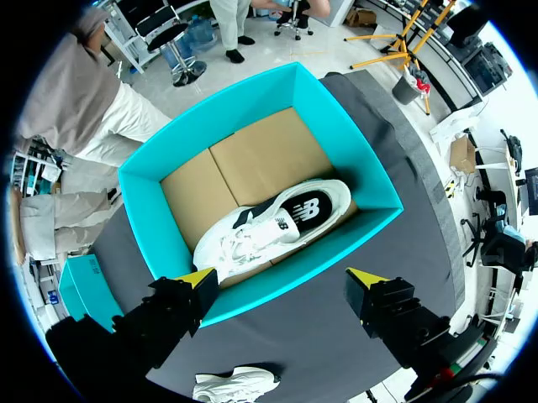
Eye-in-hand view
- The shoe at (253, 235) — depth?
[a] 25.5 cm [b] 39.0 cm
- a
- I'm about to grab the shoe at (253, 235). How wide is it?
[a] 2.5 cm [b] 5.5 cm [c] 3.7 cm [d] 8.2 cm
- d
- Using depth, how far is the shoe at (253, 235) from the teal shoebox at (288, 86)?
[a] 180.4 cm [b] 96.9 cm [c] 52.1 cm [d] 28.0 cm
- d
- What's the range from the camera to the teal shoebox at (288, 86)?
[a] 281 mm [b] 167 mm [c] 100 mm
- a
